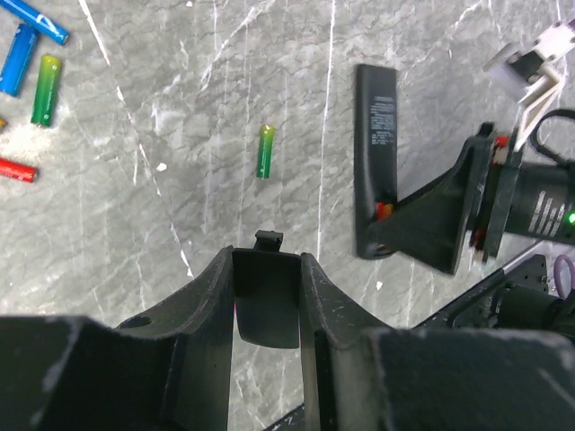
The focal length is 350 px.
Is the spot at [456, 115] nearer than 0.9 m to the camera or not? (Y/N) Y.
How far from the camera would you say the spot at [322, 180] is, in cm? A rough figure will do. 32 cm.
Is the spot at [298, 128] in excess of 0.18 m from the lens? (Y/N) Y.
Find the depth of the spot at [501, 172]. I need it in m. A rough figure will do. 0.23 m.
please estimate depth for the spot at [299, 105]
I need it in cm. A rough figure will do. 31 cm.
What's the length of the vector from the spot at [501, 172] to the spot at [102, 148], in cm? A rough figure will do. 27 cm.
